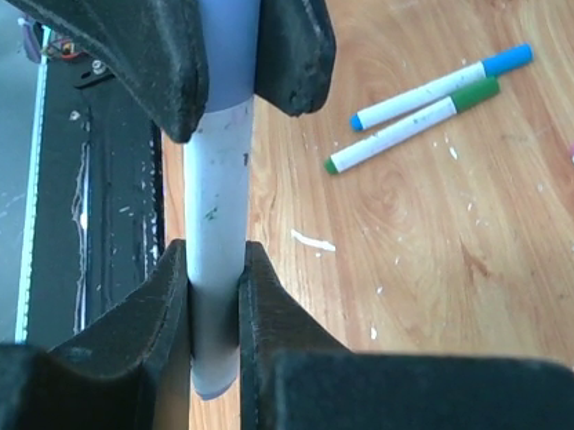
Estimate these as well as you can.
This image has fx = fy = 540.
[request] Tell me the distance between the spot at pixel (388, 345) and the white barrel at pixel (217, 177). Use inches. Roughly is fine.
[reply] about 10 in
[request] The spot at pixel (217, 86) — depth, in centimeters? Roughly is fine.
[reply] about 8 cm
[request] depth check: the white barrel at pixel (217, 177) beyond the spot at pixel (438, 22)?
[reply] no
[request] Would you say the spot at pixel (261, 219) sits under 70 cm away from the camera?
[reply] yes
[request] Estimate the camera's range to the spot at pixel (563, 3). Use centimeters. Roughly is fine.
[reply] about 37 cm
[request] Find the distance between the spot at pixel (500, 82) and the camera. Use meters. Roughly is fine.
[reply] about 0.36 m
